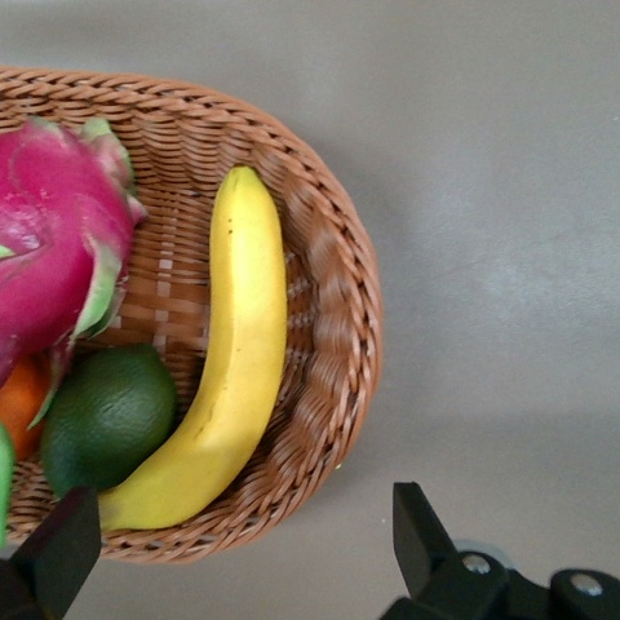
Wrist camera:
If the long yellow banana started tipping sideways toward the pink dragon fruit near [13, 233], which side of the long yellow banana, left or right as the camera sees it, would need a brace?
left

Suppose this picture is shown in an ordinary, unmirrored preview. Does the pink dragon fruit near [13, 233] appear on the left or right side of the long yellow banana?
left

If pixel rows were numbered from the bottom of the photo upward, which of the long yellow banana or the pink dragon fruit near [13, 233] would sit on a lower-numbered row?
the long yellow banana

